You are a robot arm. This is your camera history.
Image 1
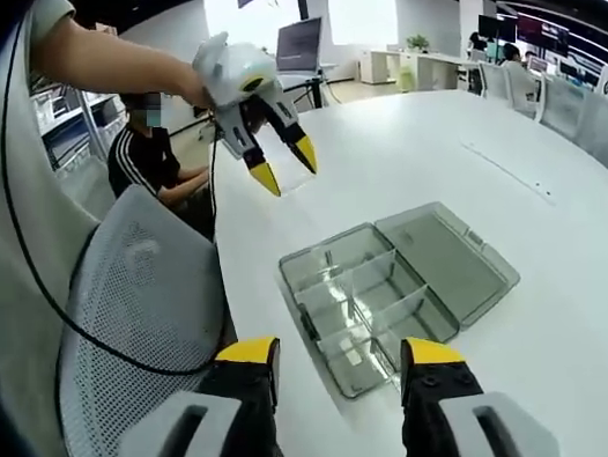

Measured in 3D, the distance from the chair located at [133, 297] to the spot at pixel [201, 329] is 93 mm.
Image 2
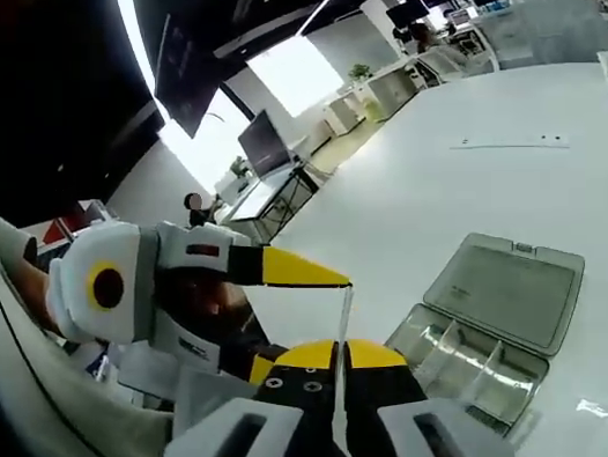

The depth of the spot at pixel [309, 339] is 376 mm.
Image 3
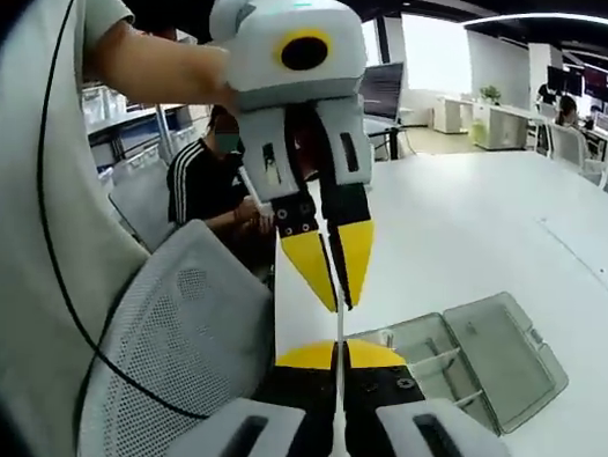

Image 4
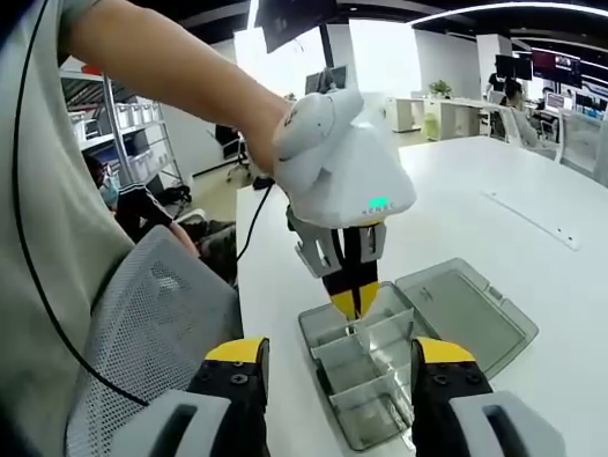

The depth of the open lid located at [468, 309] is 231 mm.
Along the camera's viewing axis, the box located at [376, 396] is 196 mm out.
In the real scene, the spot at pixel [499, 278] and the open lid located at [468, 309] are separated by 101 mm, point to point.
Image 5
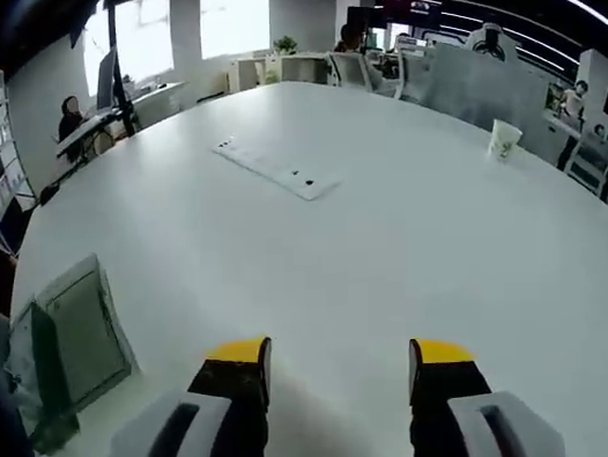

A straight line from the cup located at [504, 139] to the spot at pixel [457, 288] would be 395 mm long.
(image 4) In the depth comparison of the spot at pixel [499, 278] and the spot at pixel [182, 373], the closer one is the spot at pixel [182, 373].
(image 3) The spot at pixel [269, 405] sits 57 mm from the camera.
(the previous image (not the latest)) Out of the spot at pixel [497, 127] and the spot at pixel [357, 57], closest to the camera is the spot at pixel [497, 127].
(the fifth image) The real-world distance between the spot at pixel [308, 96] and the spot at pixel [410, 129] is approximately 381 mm.
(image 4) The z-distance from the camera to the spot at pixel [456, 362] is 70 mm.
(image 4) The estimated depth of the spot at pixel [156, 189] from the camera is 2681 mm.
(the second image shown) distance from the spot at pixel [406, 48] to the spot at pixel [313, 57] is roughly 2067 mm
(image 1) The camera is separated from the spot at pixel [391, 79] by 3787 mm.
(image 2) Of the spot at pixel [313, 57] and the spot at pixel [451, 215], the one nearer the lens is the spot at pixel [451, 215].
